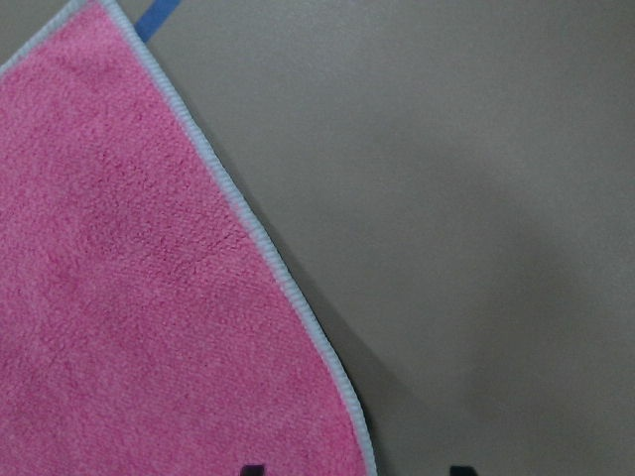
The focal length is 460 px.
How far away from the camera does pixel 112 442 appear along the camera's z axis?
0.20m

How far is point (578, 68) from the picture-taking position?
0.16 meters

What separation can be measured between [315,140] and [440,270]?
0.228ft

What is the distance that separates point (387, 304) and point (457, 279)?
0.03 metres

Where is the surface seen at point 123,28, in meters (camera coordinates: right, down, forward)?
(-0.086, -0.092, 0.202)

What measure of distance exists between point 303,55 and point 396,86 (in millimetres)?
40

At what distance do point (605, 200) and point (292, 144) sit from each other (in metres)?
0.12

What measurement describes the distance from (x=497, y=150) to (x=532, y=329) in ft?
0.21

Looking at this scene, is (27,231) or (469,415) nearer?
(469,415)

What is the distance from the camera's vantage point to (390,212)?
0.17m

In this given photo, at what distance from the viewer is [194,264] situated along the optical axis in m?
0.19

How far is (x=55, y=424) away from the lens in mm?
204

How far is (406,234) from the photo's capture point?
0.17 metres

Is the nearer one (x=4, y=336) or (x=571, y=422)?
(x=571, y=422)

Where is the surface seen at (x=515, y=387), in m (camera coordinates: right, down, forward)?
(0.070, 0.054, 0.162)

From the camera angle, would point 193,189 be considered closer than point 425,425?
No

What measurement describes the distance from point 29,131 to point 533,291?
0.23 metres

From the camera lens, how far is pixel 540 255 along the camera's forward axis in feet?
0.53

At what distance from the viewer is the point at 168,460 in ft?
0.62

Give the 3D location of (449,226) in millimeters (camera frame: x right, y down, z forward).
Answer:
(49, -4, 168)

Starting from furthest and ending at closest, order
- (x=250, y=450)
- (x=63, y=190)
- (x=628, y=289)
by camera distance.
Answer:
(x=63, y=190) → (x=250, y=450) → (x=628, y=289)

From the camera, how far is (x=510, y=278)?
0.536ft

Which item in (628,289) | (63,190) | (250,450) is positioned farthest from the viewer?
(63,190)
